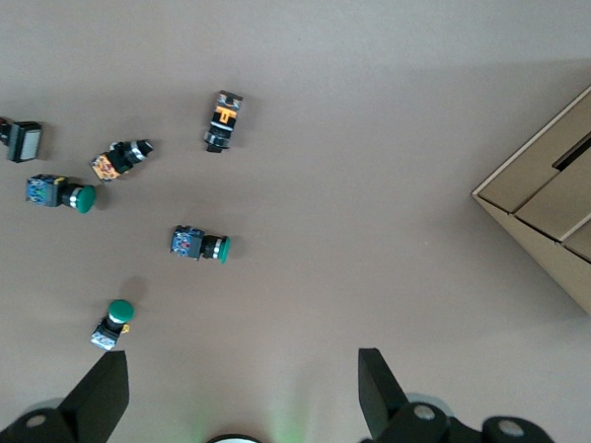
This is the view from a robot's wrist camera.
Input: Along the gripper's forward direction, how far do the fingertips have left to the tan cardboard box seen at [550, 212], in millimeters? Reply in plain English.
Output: The tan cardboard box seen at [550, 212] lies ahead of the gripper tips, along the gripper axis, by 260 mm.
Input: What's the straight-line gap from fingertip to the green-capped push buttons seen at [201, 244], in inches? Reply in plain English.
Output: Right now, the green-capped push buttons seen at [201, 244] is 15.5 in from the gripper tips.
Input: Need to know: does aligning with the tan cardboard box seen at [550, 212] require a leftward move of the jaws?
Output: No.
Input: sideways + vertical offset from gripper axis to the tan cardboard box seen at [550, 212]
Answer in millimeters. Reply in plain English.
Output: Aligning the claw with the tan cardboard box seen at [550, 212] in gripper coordinates takes 319 mm right and 30 mm up.
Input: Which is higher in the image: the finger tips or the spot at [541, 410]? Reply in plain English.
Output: In the image, the finger tips appear higher than the spot at [541, 410].
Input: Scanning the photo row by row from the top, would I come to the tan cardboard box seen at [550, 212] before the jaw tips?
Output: Yes.
